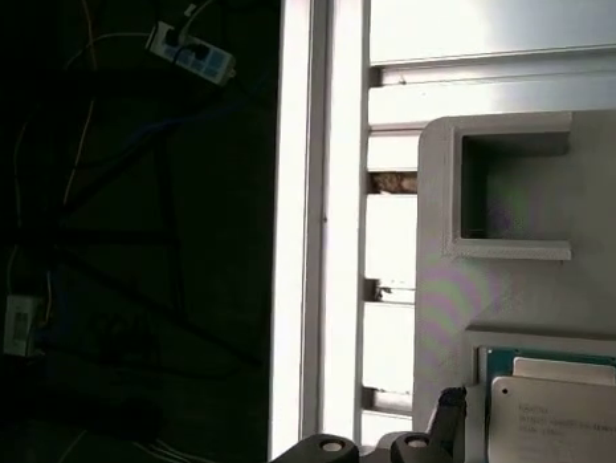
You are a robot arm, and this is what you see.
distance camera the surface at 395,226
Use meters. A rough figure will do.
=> 0.18 meters.
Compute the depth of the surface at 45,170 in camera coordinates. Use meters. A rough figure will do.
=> 1.23 meters.
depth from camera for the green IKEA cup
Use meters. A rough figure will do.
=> I can't tell, because I don't see any green IKEA cup.
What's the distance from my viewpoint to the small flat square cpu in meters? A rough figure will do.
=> 0.14 meters.
